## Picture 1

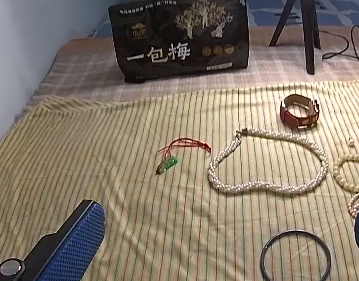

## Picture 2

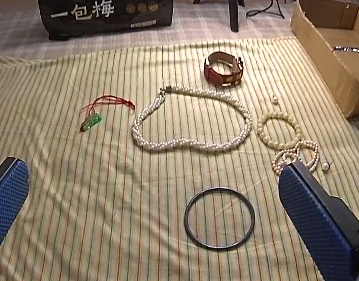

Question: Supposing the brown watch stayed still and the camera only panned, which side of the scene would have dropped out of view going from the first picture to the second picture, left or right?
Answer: Left

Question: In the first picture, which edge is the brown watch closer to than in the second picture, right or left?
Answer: Right

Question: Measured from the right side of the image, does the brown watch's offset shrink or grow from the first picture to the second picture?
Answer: Grow

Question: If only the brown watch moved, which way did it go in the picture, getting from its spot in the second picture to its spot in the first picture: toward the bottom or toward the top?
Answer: Toward the bottom

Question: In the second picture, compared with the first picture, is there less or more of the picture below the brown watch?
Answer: More

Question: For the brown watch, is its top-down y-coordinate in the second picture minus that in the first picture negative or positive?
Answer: Negative

